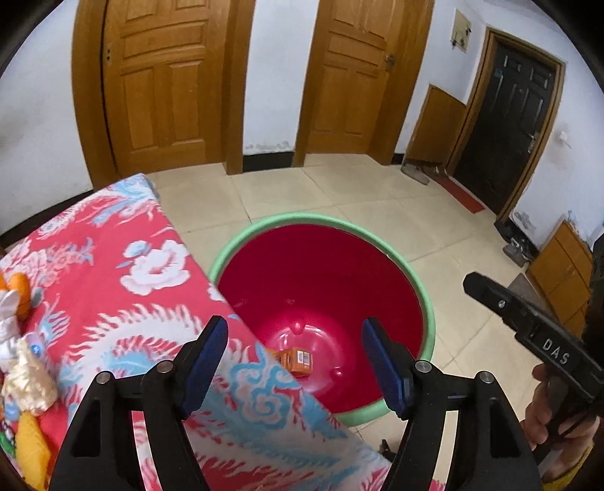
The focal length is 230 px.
[INFO] the surface at column 457, row 175 distance from lens (mm): 2112
[INFO] the surface at column 171, row 218 distance from lens (mm): 1054
[INFO] the surface at column 352, row 264 distance from lens (mm): 328
[INFO] the surface at column 280, row 87 distance from lens (mm): 1079
[INFO] the surface at column 218, row 335 distance from lens (mm): 102
[INFO] the surface at column 285, row 97 distance from lens (mm): 1138
